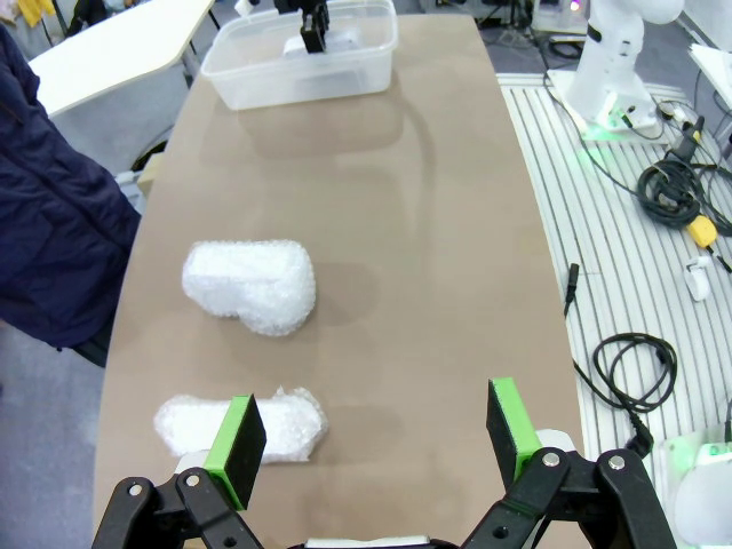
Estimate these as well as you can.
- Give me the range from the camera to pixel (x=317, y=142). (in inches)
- 24.4 in
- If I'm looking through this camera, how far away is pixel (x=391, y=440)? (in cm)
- 41.8 cm
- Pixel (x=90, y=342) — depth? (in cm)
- 68.0 cm
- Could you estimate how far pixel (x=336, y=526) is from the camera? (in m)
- 0.380 m
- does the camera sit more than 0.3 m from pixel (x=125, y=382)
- yes
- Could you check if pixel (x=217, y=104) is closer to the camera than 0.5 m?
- no
